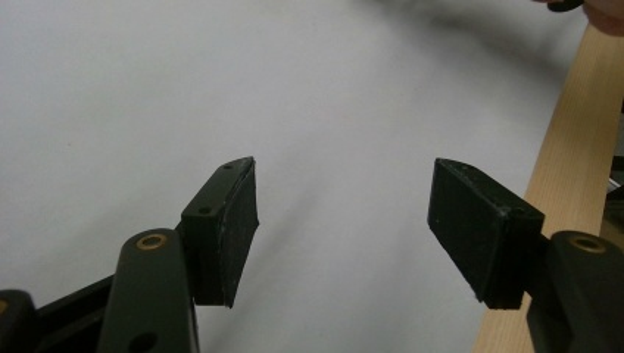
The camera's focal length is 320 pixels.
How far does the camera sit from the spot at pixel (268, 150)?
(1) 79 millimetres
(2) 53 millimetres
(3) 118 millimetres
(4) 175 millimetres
(4)
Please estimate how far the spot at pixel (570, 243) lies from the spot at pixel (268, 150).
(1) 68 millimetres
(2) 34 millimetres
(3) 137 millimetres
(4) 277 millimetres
(3)
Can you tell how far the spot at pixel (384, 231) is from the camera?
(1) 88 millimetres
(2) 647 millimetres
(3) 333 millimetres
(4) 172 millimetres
(4)
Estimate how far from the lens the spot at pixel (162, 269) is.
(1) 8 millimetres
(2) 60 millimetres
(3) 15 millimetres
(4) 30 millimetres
(2)
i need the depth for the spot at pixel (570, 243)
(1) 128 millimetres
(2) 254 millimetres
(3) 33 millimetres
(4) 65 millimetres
(4)
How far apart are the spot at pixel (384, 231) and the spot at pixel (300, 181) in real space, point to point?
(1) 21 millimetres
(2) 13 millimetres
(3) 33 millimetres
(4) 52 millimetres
(4)
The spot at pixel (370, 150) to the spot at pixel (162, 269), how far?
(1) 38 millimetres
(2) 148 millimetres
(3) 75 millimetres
(2)
